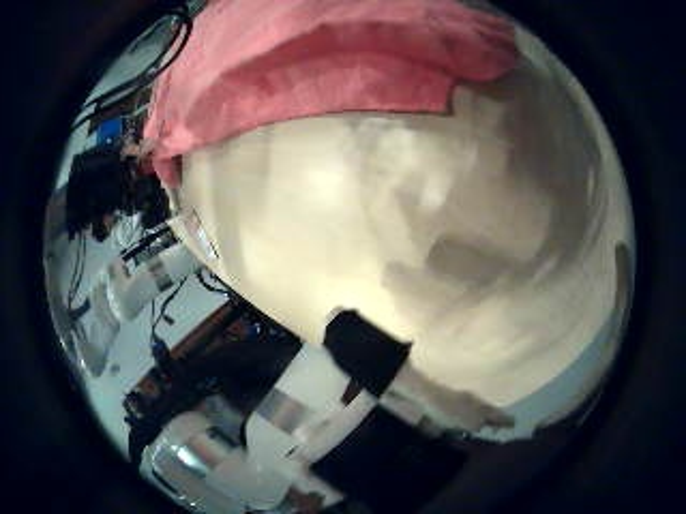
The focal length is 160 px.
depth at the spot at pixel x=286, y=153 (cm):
10
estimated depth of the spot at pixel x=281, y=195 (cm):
11
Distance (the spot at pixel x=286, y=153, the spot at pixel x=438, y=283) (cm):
13
